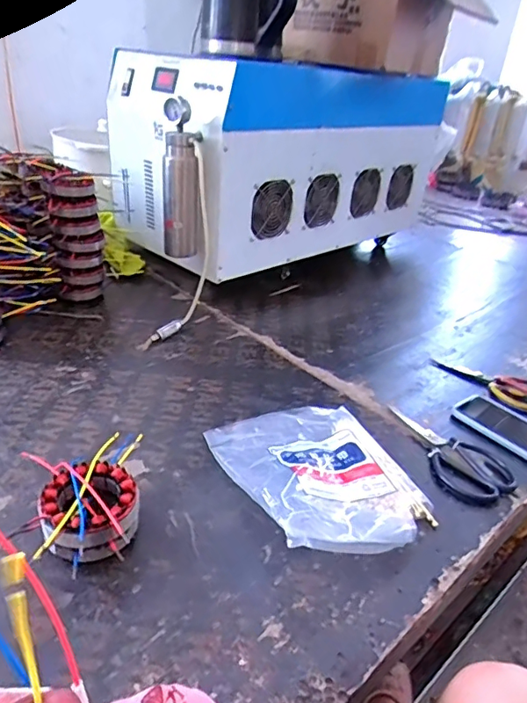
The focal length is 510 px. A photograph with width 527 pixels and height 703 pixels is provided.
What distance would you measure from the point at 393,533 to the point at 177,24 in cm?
155.2

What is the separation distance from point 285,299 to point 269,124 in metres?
0.380

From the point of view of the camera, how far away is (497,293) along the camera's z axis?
120.2 centimetres

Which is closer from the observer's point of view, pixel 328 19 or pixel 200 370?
pixel 200 370

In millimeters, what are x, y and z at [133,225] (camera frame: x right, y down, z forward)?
(-284, -276, 1119)

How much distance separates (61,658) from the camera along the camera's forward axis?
1.333 feet

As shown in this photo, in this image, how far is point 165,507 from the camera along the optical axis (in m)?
0.547

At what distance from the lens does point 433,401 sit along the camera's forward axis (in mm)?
778

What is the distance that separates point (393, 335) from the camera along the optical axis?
1000mm

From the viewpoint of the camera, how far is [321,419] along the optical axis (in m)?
0.694

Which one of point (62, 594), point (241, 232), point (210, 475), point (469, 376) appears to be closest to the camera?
point (62, 594)

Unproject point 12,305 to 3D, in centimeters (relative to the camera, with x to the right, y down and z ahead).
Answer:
(-42.7, -7.8, 86.9)

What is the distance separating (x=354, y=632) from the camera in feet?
1.463

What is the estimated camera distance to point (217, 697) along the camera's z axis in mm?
390

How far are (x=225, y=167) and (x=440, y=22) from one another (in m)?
0.549

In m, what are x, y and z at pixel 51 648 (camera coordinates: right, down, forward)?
(-0.170, 0.237, 0.408)

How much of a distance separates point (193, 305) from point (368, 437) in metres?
0.436

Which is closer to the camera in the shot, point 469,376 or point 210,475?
point 210,475

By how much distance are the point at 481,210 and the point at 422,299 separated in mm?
944

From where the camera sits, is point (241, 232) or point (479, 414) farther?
point (241, 232)

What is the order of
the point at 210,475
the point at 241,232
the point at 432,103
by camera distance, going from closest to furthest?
the point at 210,475, the point at 241,232, the point at 432,103

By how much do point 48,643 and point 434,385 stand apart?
644 millimetres

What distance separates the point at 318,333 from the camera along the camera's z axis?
3.118 ft
